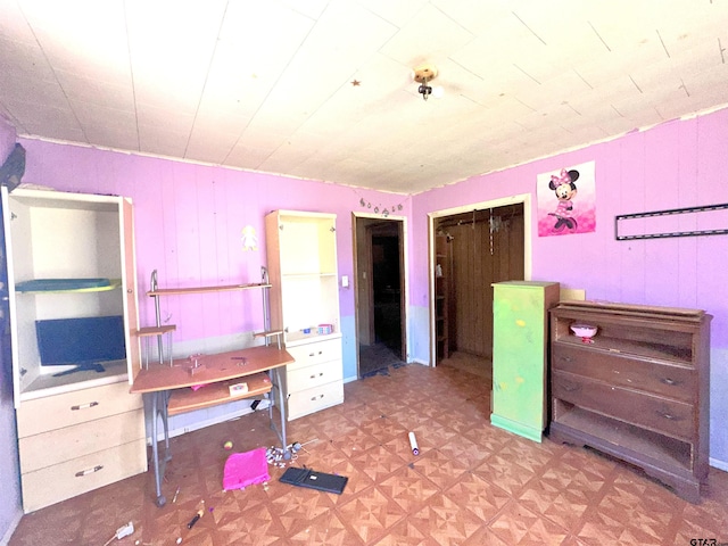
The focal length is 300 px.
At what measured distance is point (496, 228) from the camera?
4.13 metres

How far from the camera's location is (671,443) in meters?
2.10

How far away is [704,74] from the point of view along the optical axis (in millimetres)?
1604

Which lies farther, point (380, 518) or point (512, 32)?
point (380, 518)

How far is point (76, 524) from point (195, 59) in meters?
2.64

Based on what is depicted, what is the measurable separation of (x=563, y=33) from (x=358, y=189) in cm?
272

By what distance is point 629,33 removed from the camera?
1.29 meters

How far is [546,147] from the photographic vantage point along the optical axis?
2611mm

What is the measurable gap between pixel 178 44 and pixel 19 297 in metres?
1.87

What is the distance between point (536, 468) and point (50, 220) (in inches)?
153

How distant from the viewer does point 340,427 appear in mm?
2703

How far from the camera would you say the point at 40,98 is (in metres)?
1.65

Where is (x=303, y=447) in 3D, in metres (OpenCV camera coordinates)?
(-0.49, 1.42, 2.42)

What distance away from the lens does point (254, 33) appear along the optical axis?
1.24 metres

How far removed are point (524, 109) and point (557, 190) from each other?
1152 millimetres

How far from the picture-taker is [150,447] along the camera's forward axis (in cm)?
246

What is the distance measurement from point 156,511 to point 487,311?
4116mm

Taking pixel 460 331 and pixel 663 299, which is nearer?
pixel 663 299

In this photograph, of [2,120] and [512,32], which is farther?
[2,120]

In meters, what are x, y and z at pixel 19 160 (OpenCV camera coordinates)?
(-2.33, -0.76, 2.02)

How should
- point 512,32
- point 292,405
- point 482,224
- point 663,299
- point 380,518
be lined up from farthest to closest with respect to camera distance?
point 482,224 > point 292,405 > point 663,299 > point 380,518 > point 512,32

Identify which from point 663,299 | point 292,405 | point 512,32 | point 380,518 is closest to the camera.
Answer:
point 512,32

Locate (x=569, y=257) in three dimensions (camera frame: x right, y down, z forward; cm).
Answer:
(188, -14, 273)
